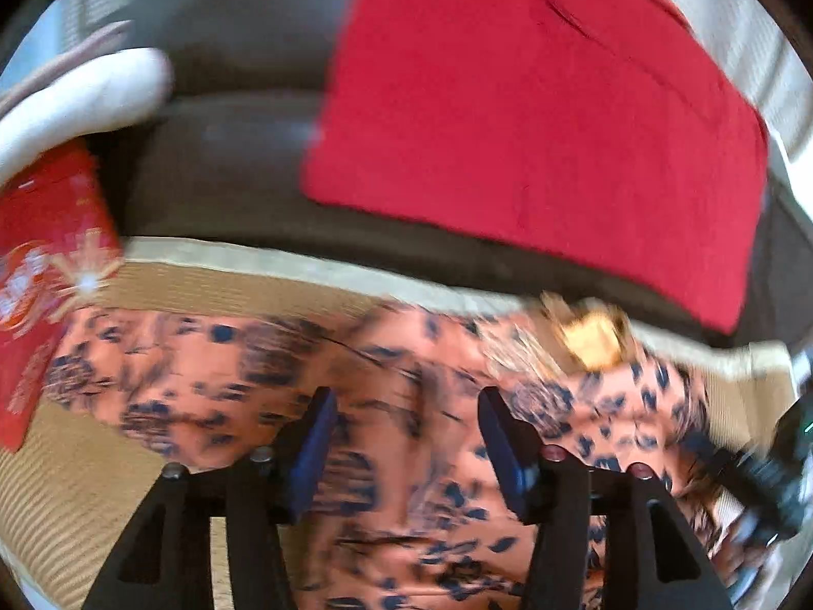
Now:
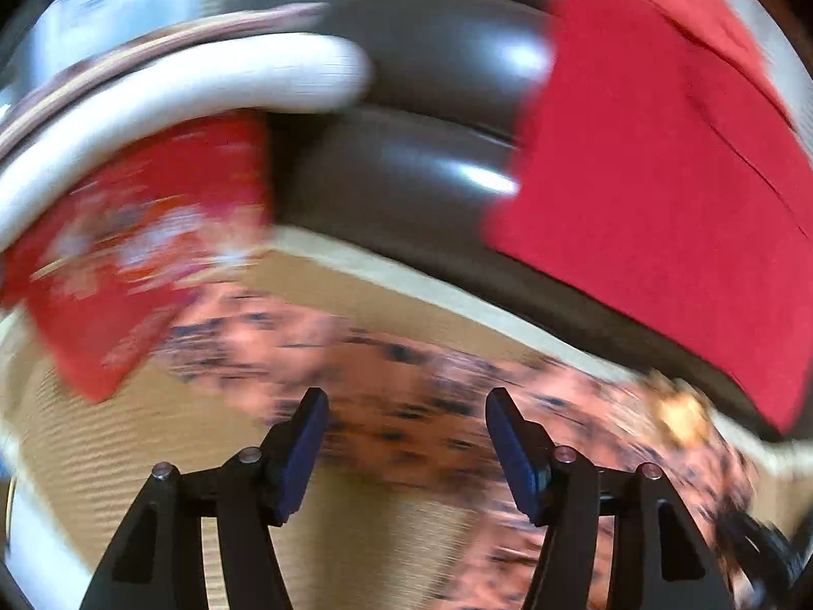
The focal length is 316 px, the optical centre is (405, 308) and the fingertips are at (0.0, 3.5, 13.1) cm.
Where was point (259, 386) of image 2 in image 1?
[117, 397]
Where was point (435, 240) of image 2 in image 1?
[261, 211]
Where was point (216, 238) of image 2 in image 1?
[70, 268]
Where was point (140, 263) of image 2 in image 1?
[15, 310]
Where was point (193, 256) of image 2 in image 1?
[55, 291]
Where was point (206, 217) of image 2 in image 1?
[57, 252]
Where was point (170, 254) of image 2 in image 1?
[35, 295]
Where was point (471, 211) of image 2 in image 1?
[287, 171]
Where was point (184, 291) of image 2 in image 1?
[58, 324]
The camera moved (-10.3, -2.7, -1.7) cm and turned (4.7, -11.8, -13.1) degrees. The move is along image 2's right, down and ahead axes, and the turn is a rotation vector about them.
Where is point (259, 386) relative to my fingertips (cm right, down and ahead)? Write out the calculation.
Same point in image 1: (117, 397)
Lens distortion: too large to triangulate
Depth ≈ 24.0 cm
Right of the camera ≈ -12.4 cm
Down from the camera ≈ 6.6 cm
From the fingertips = (right, down, depth) − fingertips = (-12.4, 6.6, 24.0) − (0.0, 3.5, 13.1) = (-12.4, 3.1, 10.9) cm
Would the fingertips close on that exact spot? no
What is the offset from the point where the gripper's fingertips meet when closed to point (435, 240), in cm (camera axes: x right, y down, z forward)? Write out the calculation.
Same point in image 1: (261, 211)
Lens distortion: too large to triangulate
Depth ≈ 36.6 cm
Right of the camera = (x − centre x) × depth / focal length = (435 − 405) × 36.6 / 316 = 3.5 cm
Down from the camera = (y − centre y) × depth / focal length = (240 − 308) × 36.6 / 316 = -7.9 cm
From the fingertips = (right, down, depth) − fingertips = (3.5, -7.9, 36.6) − (0.0, 3.5, 13.1) = (3.5, -11.4, 23.5) cm
Would the fingertips close on that exact spot? no
